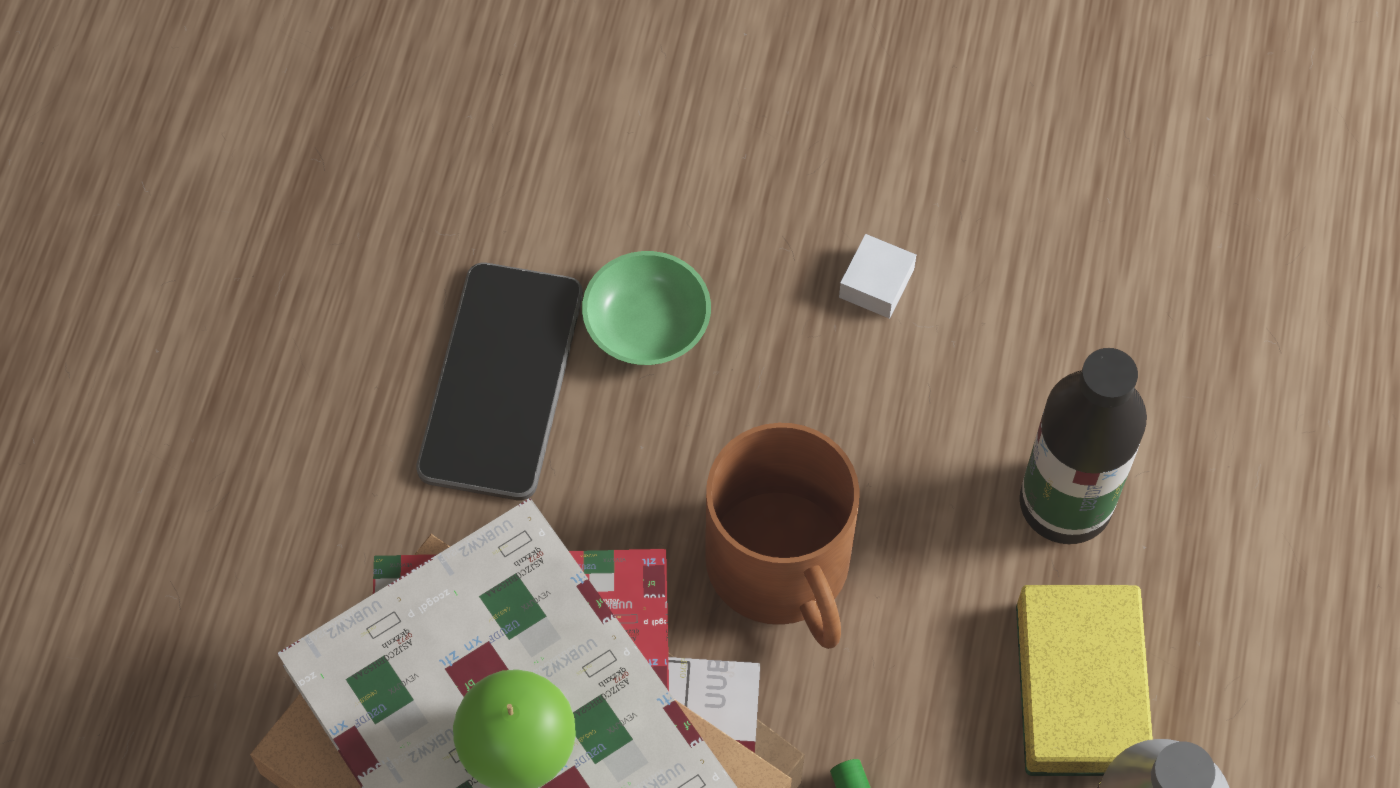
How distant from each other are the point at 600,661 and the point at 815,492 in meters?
0.23

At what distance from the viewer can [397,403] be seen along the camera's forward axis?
1.53 metres

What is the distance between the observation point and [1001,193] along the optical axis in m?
1.60

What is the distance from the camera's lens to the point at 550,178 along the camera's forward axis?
1.60m

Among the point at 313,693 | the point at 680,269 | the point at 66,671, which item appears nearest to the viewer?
the point at 313,693

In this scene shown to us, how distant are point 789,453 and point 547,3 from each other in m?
0.39

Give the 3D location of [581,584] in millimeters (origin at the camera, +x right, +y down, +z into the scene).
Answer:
(-63, 101, 1324)

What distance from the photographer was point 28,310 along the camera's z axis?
1559 millimetres

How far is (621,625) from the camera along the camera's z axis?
51.76 inches

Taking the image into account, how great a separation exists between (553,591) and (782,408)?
0.864ft

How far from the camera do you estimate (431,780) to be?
1276mm

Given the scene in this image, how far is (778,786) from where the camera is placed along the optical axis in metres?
1.31

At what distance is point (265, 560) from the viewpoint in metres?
1.49

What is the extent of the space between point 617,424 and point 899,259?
205 millimetres

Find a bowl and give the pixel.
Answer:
(646, 307)

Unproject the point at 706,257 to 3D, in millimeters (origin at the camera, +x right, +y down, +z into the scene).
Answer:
(4, -86, 1577)

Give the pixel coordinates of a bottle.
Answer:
(1084, 449)

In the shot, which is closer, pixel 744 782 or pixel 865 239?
pixel 744 782

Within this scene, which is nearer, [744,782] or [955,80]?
[744,782]
